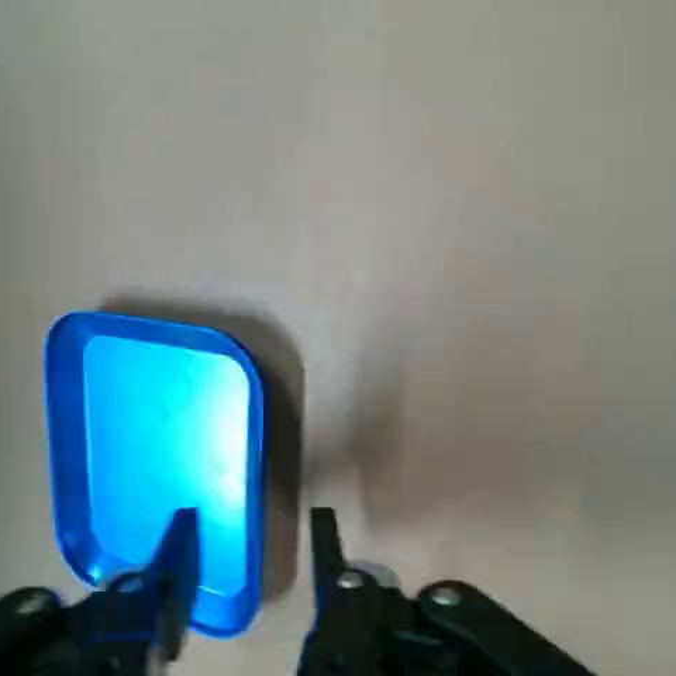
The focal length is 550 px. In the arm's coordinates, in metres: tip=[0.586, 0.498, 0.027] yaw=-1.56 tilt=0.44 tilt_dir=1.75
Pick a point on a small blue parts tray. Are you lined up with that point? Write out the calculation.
Small blue parts tray: at (155, 402)
Where the gripper would land: (289, 499)
Error right in the image ≈ -0.045 m
Error up in the image ≈ 0.028 m
Image right, in the arm's axes = (cos(yaw), sin(yaw)) = (cos(-1.56), sin(-1.56)) = (0.011, -1.000)
Image up, in the arm's axes = (-sin(yaw), cos(yaw)) = (1.000, 0.011)
Move = error right × image right + error up × image up = -0.045 × (0.011, -1.000) + 0.028 × (1.000, 0.011) = (0.028, 0.045) m
New position = tip + move = (0.586, 0.498) + (0.028, 0.045) = (0.614, 0.543) m
Length of the move = √(0.028² + 0.045²) = 0.053 m
Lined up (within 0.02 m)? 0.053 ≥ 0.02, so no
